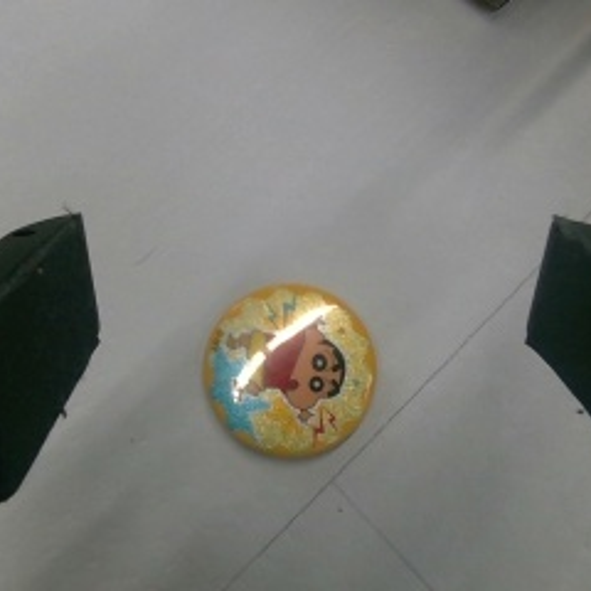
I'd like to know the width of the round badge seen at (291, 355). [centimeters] About 4.3 centimeters
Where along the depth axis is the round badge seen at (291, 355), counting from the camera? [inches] About 5.3 inches
